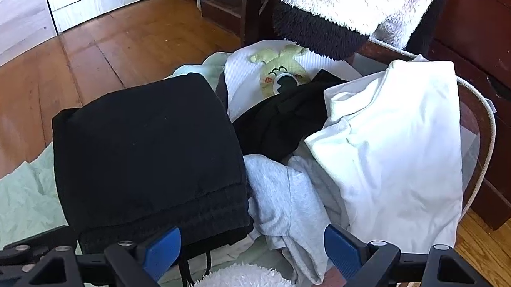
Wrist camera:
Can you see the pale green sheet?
Yes.
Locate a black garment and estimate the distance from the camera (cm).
x=275, y=121, 43 cm
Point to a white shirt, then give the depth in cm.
x=391, y=151, 35 cm
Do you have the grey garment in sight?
Yes.
